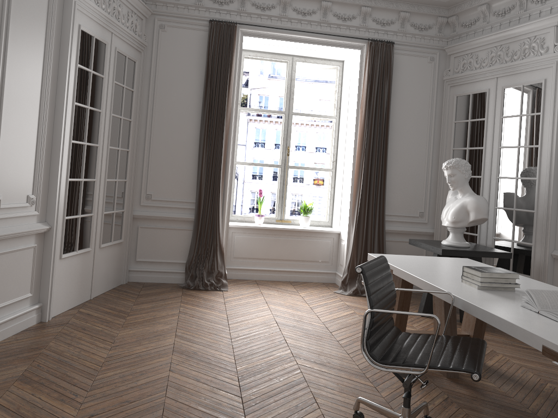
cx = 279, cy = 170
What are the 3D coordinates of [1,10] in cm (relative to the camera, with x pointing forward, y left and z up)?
(329, 189, 109)

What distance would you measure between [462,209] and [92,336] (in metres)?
3.61

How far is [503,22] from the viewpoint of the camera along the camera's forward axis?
543 centimetres

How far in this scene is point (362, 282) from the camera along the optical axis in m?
2.37

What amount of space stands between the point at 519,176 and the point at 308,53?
3010 mm

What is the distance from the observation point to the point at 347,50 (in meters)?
6.25

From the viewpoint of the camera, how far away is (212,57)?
5695 mm

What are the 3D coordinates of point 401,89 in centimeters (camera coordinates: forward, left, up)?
(614, -157, 103)

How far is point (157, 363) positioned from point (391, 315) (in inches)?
65.0

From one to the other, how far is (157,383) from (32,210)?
1.76 metres

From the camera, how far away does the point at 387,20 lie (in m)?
6.07

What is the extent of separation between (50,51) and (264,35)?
2678 millimetres

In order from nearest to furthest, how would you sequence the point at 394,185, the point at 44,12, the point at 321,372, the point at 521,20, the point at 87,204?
the point at 321,372 → the point at 44,12 → the point at 87,204 → the point at 521,20 → the point at 394,185

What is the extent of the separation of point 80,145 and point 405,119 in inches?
152

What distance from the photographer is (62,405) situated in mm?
2607

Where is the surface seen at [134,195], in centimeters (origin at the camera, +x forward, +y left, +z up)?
(551, 166, -29)

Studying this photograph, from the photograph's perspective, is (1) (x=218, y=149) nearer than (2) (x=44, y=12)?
No

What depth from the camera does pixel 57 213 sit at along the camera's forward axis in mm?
4008

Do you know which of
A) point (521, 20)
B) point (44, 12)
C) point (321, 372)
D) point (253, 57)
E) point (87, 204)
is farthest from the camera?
point (253, 57)

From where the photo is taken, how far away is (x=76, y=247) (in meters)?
4.38

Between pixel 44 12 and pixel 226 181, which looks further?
pixel 226 181

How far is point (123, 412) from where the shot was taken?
2580 mm

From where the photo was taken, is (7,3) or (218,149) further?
(218,149)
